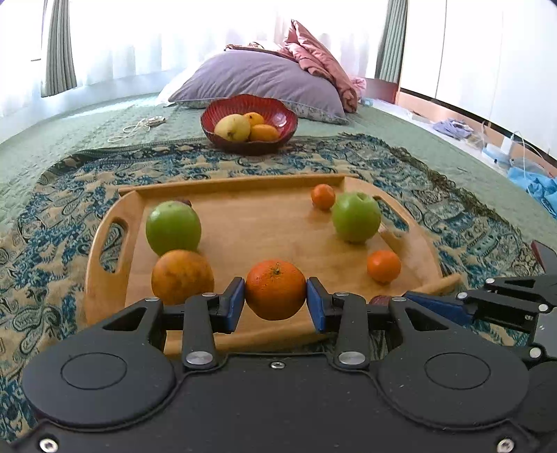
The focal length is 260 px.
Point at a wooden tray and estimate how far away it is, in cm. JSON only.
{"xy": [243, 216], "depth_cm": 32.4}
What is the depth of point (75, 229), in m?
0.272
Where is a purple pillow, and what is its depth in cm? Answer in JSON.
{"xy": [257, 80], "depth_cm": 85.1}
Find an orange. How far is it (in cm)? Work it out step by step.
Position in the image: (275, 289)
Endpoints: (275, 259), (275, 320)
Size in the image = 320 - 259 = 61 px
Actual size ≈ 3.6 cm
Depth = focal length · actual size / size in the image = 260 · 3.6 / 61 = 15.3 cm
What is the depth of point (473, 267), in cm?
28.0
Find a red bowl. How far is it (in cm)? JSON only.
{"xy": [275, 108], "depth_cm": 60.1}
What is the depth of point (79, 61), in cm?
104.4
